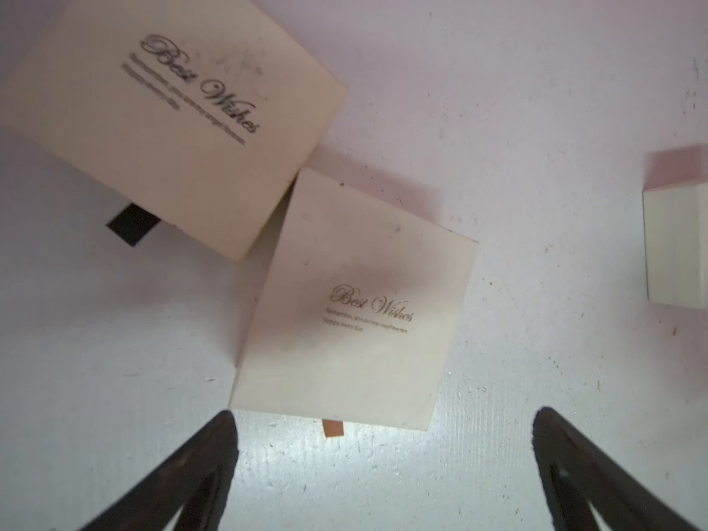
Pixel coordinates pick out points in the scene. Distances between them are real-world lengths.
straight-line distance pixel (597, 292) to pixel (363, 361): 209 millimetres
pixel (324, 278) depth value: 125 millimetres
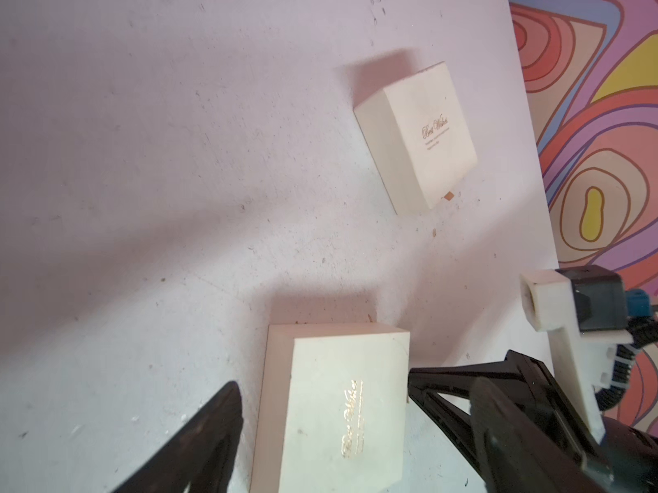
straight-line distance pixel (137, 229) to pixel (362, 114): 164 millimetres
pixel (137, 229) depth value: 143 millimetres
